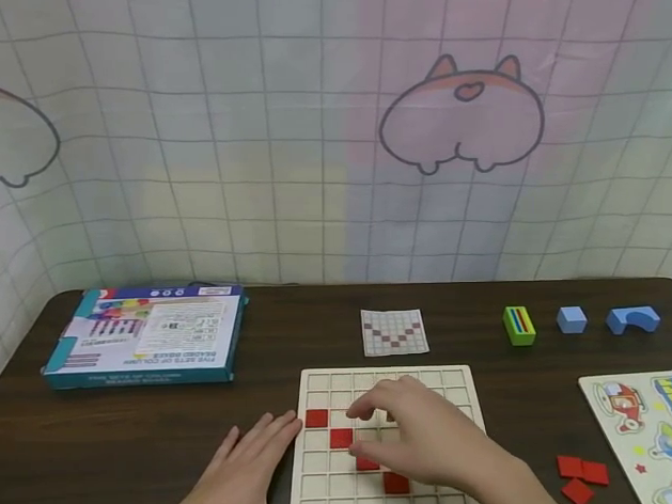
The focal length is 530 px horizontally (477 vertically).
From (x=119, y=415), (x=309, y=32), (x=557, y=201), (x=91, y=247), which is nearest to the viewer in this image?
(x=309, y=32)

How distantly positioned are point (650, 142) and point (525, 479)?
52.6 cm

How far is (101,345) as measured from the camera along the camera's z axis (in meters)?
0.729

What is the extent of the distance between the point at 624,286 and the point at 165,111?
76.3 cm

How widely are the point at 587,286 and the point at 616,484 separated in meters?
0.378

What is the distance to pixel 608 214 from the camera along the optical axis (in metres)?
0.777

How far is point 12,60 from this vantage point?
0.624m

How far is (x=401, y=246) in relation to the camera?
0.824 metres

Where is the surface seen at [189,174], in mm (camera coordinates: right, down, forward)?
(-198, -117, 742)

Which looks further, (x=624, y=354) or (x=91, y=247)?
(x=91, y=247)

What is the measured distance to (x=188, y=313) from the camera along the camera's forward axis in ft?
2.552

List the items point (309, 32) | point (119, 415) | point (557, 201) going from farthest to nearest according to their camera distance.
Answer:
point (557, 201)
point (119, 415)
point (309, 32)

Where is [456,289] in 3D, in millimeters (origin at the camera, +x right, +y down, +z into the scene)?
(200, 69, 865)

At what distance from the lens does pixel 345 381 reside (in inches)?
27.57

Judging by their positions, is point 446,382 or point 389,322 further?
point 389,322

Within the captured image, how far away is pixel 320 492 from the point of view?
0.580 metres

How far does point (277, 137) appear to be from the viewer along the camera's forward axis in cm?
69.5

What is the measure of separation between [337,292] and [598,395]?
414 millimetres

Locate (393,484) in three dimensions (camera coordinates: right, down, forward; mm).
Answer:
(62, 277, 576)

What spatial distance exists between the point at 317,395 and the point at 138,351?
241 millimetres

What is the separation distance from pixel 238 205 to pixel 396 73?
0.307 meters

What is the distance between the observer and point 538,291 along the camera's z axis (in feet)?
2.781

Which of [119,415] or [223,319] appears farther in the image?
[223,319]
